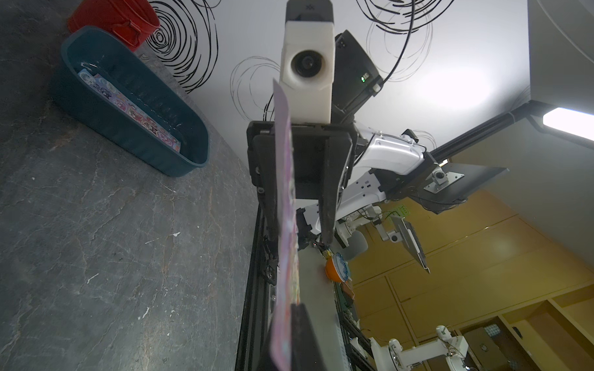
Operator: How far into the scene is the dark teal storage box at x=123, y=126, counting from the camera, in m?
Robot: Somewhere near 0.32 m.
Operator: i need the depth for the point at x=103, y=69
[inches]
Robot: Estimated at 15 in.
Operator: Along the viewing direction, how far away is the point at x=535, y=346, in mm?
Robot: It's roughly 2323 mm from the lens.
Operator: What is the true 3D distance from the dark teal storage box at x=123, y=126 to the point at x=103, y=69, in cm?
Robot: 16 cm
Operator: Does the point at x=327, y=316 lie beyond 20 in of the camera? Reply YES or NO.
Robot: YES
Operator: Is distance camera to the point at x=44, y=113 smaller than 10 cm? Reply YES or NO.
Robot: NO
